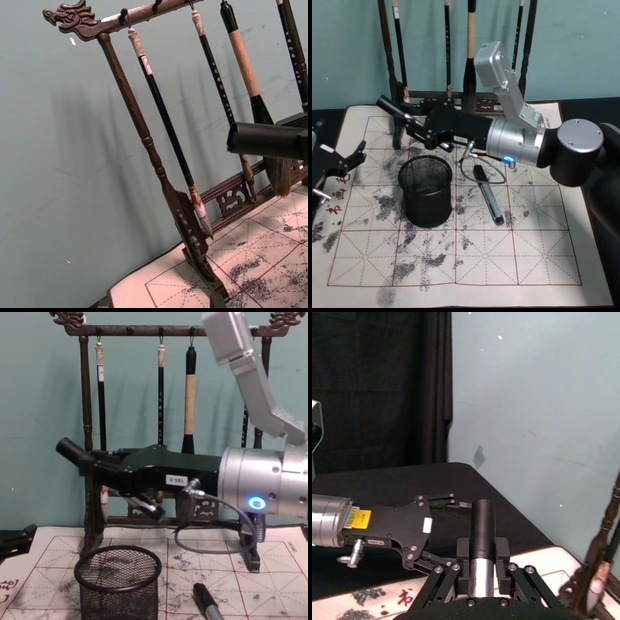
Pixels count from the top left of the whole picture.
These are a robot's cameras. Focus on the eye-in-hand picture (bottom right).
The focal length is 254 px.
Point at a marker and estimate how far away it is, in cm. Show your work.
Position in the image: (483, 527)
Endpoints: (469, 548), (494, 548)
Apparent span = 494 - 469 = 25 px
Actual span ~ 1.6 cm
Distance from the camera = focal length * actual span / apparent span = 254 * 1.6 / 25 = 16.3 cm
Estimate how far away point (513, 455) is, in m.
0.602
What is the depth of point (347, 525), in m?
0.282
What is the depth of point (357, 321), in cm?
73.0
